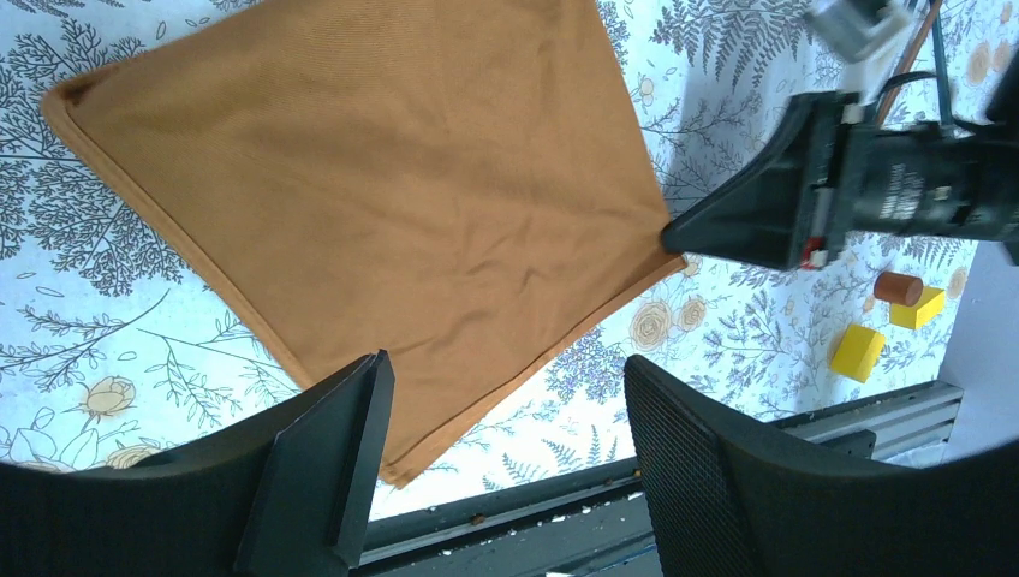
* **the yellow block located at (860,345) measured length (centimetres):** 5.1
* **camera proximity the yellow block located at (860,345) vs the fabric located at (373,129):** fabric
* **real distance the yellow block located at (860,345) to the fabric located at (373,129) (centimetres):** 49.3
